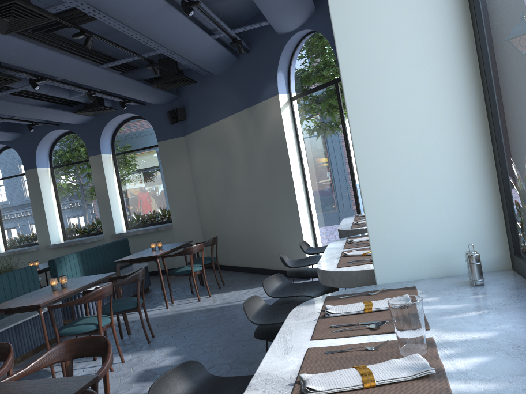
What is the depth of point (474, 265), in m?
1.708
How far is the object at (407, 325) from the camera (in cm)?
120.5
